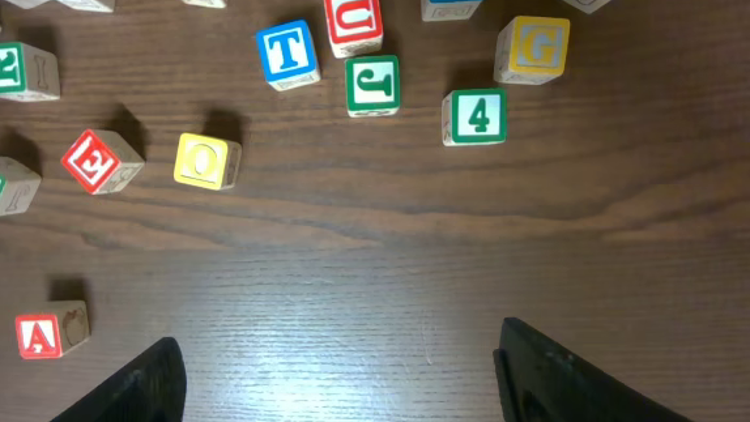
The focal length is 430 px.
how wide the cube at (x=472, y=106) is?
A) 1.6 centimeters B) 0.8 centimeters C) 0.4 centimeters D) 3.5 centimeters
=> D
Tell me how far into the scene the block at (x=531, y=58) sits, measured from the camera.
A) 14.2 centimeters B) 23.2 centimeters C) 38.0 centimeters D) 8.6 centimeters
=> B
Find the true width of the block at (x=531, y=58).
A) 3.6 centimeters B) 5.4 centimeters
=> A
